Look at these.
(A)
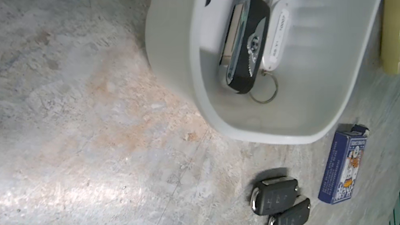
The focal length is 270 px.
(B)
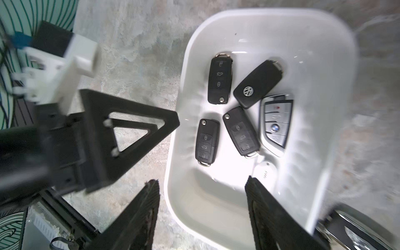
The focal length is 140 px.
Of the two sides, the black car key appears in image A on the right.
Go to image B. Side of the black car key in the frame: right.
